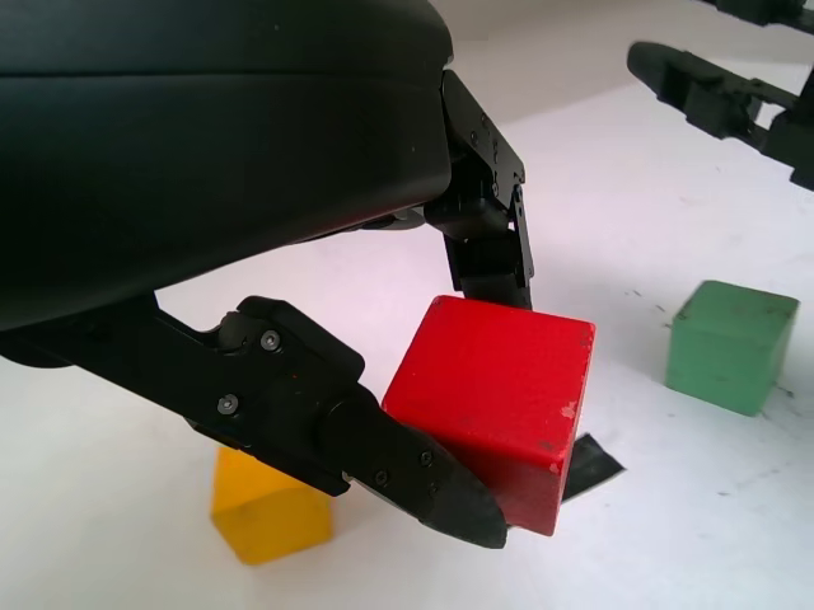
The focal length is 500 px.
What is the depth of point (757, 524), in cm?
20.4
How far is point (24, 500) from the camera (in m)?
0.298
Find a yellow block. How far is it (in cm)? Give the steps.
Location: (270, 515)
Edge pixels: (211, 492), (316, 545)
Apparent span = √((316 - 211)² + (545 - 492)²) = 118 px
True span ≈ 5.6 cm
Depth = focal length × true span / apparent span = 500 × 5.6 / 118 = 23.7 cm
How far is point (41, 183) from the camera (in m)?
0.046
